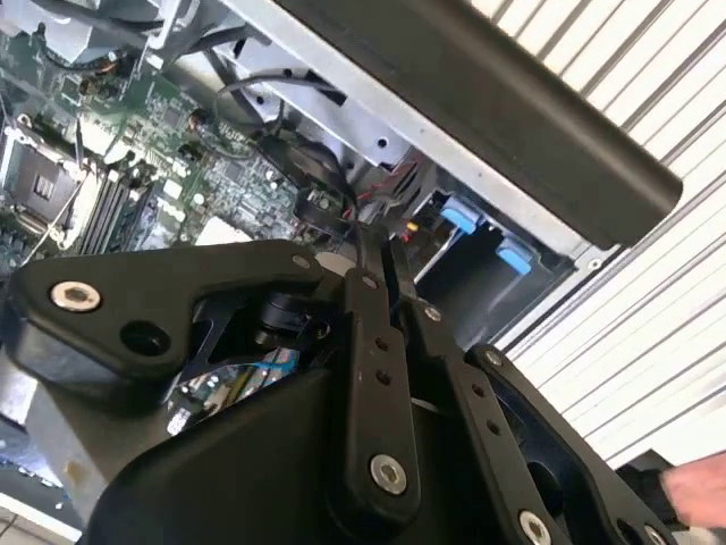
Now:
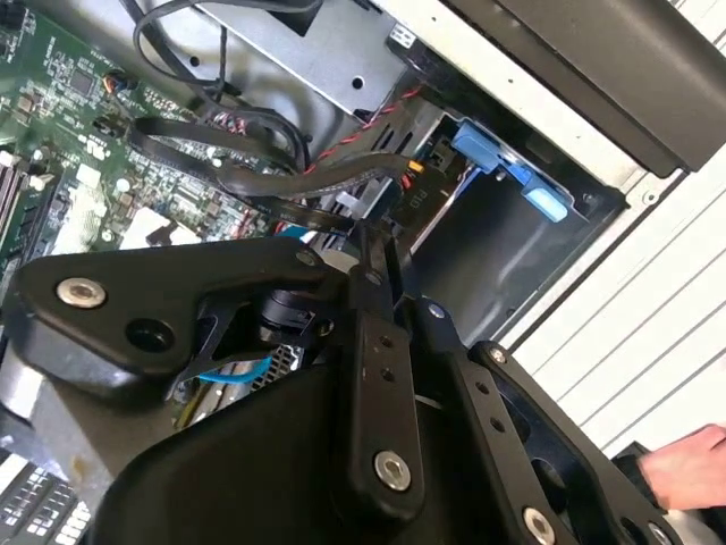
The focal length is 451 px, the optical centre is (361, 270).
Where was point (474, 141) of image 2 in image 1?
[458, 211]
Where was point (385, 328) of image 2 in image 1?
on the gripper
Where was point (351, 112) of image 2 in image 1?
[376, 164]
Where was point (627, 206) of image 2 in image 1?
[577, 268]
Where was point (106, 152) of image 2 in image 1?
[187, 171]
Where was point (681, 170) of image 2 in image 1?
[619, 245]
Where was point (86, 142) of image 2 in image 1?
[173, 163]
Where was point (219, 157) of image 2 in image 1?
[275, 180]
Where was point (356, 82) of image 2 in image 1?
[381, 141]
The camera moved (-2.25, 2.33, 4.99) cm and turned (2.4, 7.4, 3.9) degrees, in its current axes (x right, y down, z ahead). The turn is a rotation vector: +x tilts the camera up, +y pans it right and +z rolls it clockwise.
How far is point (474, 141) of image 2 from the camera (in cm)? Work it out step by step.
Match in image 1: (458, 211)
Lens distortion: small
Without the rotation = (458, 211) rotated by (-2.4, -7.4, -3.9) degrees = (395, 227)
Disparity in y = 227 − 141 = 86 px
Pixels from centre = 227 − 270 = -43 px
Depth = (focal length × move down − pixels from centre × move ahead) ÷ disparity = (451 × 2.33 − (-43) × 4.99) ÷ 86 = (1050.83 − (-214.57)) ÷ 86 = 1265.4 ÷ 86 = 14.7 cm
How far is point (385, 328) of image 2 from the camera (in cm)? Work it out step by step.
Match in image 1: it moves with the camera, so can't triangulate
Depth ≈ 9.8 cm
